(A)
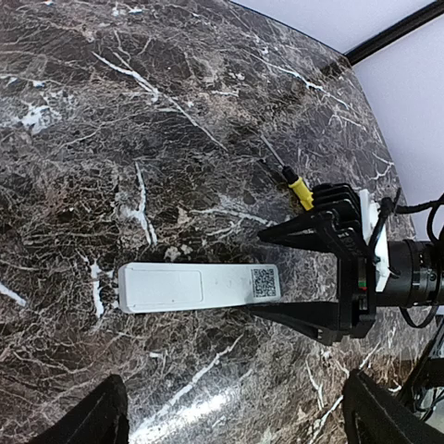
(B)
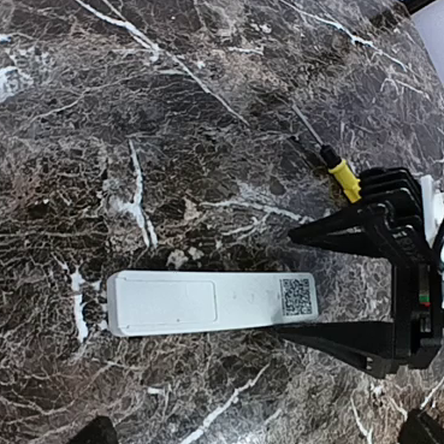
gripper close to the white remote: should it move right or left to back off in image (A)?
Right

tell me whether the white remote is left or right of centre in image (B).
Left

